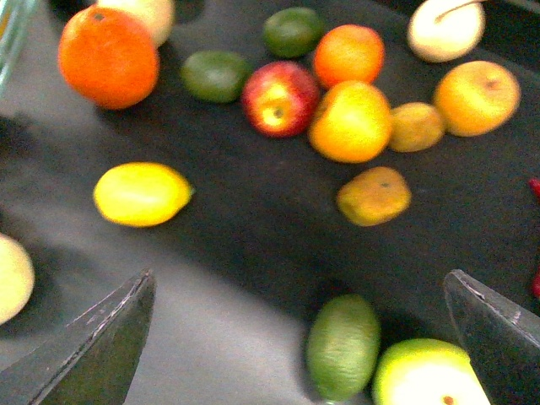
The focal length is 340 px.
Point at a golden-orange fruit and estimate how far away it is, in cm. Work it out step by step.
Location: (477, 96)
Edge pixels: (442, 115), (514, 76)
Size in the image = √((514 − 442)² + (115 − 76)²) = 82 px
Real size ≈ 8.5 cm
Depth = focal length × real size / size in the image = 340 × 8.5 / 82 = 35.2 cm
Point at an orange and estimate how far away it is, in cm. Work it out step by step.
Location: (107, 52)
Edge pixels: (84, 97), (133, 18)
Size in the image = √((133 − 84)² + (97 − 18)²) = 93 px
Real size ≈ 9.4 cm
Depth = focal length × real size / size in the image = 340 × 9.4 / 93 = 34.4 cm
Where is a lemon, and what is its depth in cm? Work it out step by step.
Location: (139, 194)
Edge pixels: (94, 194), (191, 194)
Size in the image = 191 − 94 = 97 px
Real size ≈ 8.6 cm
Depth = focal length × real size / size in the image = 340 × 8.6 / 97 = 30.1 cm
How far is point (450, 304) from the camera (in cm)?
9.7
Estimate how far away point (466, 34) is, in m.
0.40
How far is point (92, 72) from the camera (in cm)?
32.4
